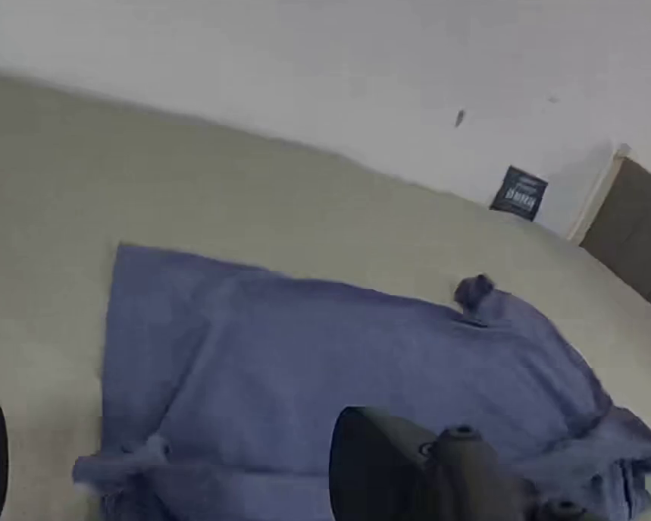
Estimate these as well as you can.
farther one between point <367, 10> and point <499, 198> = point <499, 198>
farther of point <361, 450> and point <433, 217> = point <433, 217>
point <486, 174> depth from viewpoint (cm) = 118.4
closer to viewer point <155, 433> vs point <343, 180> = point <155, 433>
